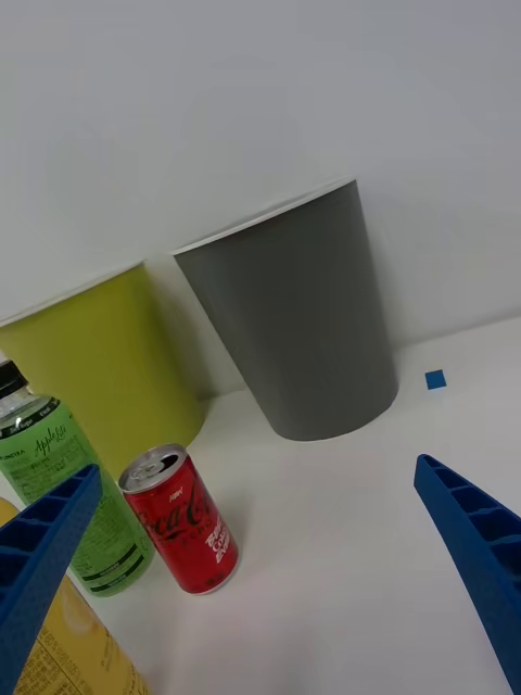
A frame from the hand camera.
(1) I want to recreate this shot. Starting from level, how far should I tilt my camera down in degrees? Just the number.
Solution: 18
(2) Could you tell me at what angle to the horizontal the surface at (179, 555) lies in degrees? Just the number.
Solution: 86
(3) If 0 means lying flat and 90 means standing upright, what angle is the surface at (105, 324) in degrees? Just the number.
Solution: 84
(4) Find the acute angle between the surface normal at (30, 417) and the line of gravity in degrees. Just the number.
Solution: 45
